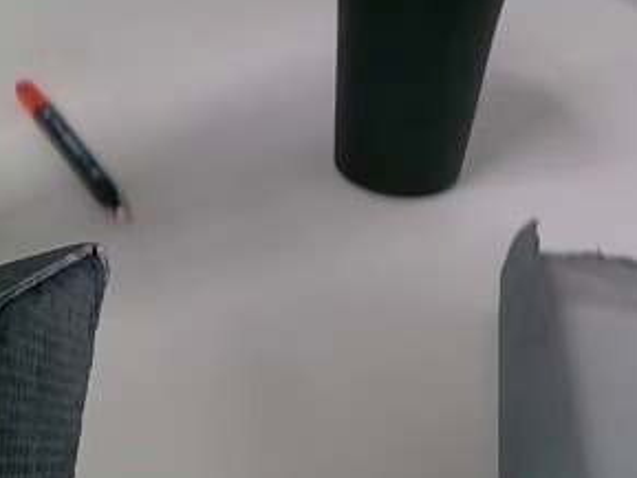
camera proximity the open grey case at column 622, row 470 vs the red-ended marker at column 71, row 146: open grey case
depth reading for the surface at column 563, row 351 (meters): 0.269
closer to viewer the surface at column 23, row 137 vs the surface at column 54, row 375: surface at column 54, row 375
